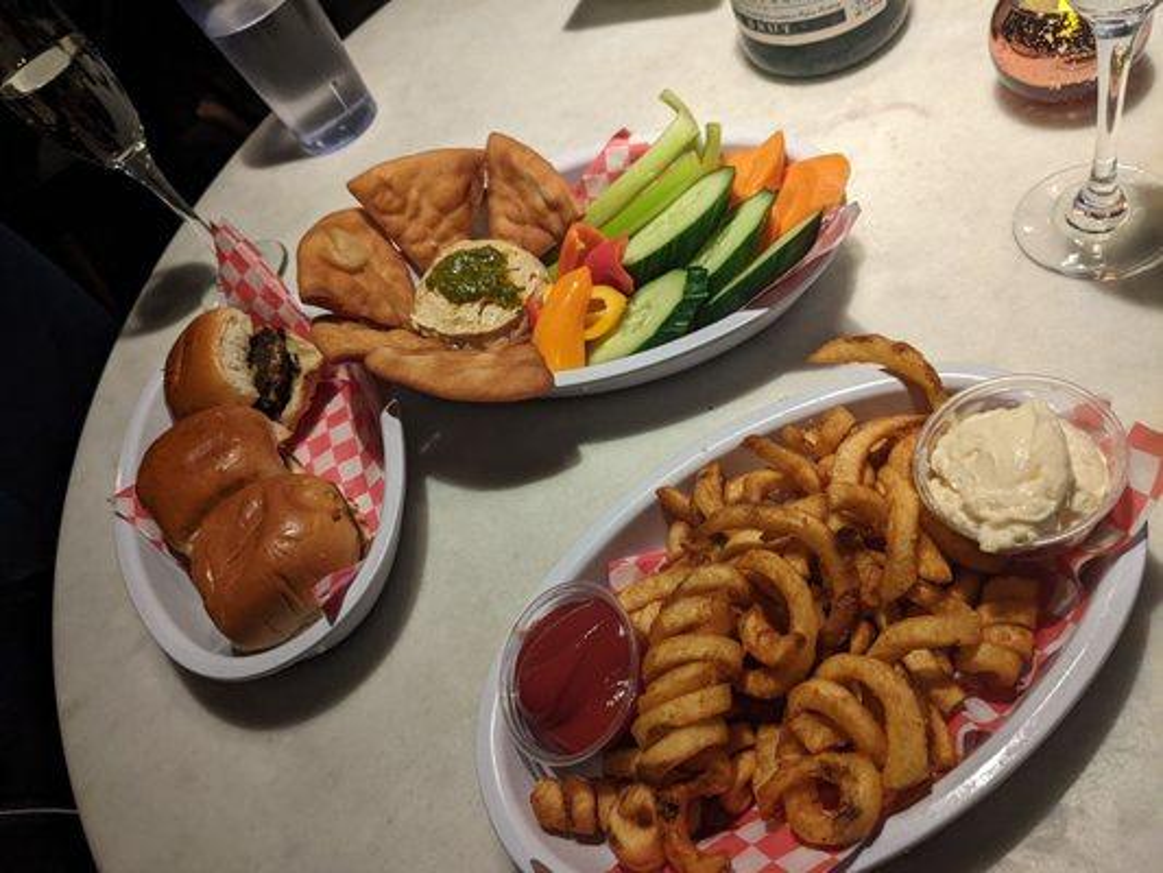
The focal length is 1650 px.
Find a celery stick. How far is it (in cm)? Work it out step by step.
Location: (646, 164)
Endpoints: (592, 225), (690, 114)
Size in pixels = sqrt((690 - 592)**2 + (225 - 114)**2) = 148 px
Actual size ~ 7.6 cm
Distance = focal length * actual size / size in pixels = 1650 * 7.6 / 148 = 84.7 cm
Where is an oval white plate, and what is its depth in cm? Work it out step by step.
Location: (186, 603)
Endpoints: (125, 579), (393, 548)
Size in pixels = sqrt((393 - 125)**2 + (579 - 548)**2) = 270 px
Actual size ~ 12.6 cm
Distance = focal length * actual size / size in pixels = 1650 * 12.6 / 270 = 77.0 cm
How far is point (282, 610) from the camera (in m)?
0.73
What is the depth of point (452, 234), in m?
0.88
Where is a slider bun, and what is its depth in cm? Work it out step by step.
Location: (271, 557)
Endpoints: (219, 629), (328, 483)
Size in pixels = sqrt((328 - 219)**2 + (629 - 483)**2) = 182 px
Actual size ~ 8.1 cm
Distance = focal length * actual size / size in pixels = 1650 * 8.1 / 182 = 73.4 cm
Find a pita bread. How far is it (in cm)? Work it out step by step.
Location: (461, 369)
Endpoints: (365, 359), (553, 380)
Size in pixels = sqrt((553 - 365)**2 + (380 - 359)**2) = 189 px
Actual size ~ 8.7 cm
Distance = focal length * actual size / size in pixels = 1650 * 8.7 / 189 = 76.0 cm
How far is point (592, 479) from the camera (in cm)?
77.0
